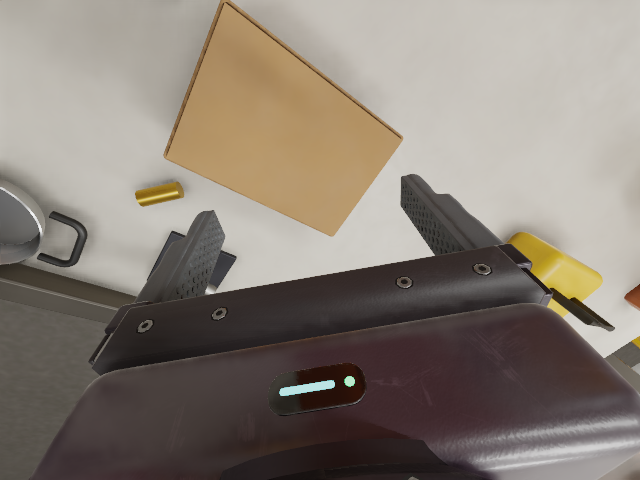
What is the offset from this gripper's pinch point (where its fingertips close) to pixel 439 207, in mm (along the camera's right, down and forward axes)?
(60, 5, -42)

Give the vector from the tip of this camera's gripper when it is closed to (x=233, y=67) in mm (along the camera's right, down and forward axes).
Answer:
(-65, -122, 58)

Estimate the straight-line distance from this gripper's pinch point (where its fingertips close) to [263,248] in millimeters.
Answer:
283

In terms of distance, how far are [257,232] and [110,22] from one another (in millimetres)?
273

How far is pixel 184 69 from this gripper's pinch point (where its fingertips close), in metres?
0.252

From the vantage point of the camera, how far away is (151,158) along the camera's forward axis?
330 millimetres

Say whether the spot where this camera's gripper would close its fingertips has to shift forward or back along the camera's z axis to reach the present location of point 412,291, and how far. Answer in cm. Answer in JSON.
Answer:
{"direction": "back", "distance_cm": 9.4}

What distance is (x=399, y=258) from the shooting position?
502mm

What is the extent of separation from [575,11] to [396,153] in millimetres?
270

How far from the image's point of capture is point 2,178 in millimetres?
310

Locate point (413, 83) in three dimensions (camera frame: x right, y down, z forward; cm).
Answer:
(12.0, -20.1, 34.4)

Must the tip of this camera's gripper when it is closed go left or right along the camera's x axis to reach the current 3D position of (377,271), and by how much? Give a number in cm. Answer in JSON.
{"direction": "right", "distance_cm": 2.3}

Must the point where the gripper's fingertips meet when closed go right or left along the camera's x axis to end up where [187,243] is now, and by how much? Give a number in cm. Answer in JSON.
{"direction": "left", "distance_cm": 5.8}

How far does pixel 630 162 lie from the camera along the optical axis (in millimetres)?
489

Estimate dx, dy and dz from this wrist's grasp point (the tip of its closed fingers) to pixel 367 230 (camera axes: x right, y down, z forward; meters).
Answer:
(0.087, 0.004, 0.290)

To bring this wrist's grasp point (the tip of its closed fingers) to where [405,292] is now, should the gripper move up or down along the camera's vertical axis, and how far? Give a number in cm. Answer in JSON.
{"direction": "down", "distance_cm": 3.3}

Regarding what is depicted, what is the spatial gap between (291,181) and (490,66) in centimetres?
31.1

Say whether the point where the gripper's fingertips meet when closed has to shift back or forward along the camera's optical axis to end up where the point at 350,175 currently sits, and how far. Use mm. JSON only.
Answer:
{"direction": "forward", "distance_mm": 129}

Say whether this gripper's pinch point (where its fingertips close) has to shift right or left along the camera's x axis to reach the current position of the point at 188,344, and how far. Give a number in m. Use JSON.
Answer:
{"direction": "left", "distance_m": 0.026}

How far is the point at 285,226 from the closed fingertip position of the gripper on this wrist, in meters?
0.259
